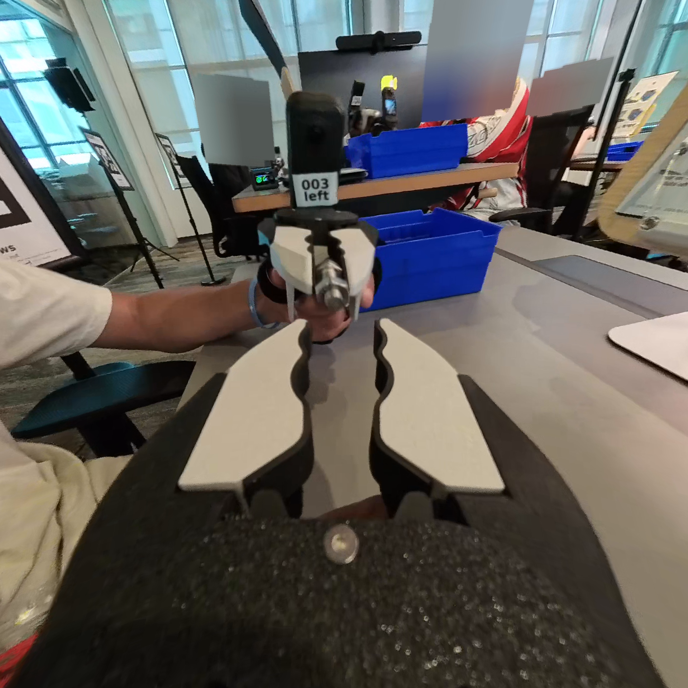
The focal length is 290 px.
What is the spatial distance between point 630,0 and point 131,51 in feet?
21.694

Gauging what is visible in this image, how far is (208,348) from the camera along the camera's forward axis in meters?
0.403

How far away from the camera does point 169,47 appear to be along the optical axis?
3641 millimetres

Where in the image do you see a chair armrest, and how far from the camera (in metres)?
[100,387], 0.421 metres

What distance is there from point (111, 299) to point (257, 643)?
0.472m

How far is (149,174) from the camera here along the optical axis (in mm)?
4168

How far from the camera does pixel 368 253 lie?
18.7 cm

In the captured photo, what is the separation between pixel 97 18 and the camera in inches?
129.74

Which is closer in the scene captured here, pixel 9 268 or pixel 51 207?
pixel 9 268

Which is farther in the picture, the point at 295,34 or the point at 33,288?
the point at 295,34

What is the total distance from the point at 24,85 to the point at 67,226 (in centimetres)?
496.2

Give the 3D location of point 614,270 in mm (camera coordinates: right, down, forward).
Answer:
(459, -124, 489)

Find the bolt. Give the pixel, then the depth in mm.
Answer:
[327, 271], 159 mm

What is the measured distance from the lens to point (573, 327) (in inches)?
14.34

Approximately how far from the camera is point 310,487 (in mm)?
221

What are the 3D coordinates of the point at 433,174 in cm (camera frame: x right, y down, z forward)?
(22.8, -43.4, 73.9)

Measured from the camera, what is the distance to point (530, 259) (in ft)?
1.870

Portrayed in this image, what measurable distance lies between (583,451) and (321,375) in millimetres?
243

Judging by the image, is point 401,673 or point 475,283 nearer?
point 401,673
